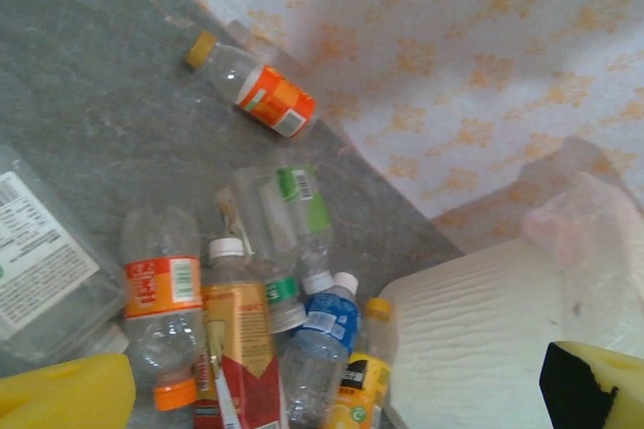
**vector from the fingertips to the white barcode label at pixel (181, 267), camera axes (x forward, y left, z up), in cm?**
[22.8, 11.7, -0.9]

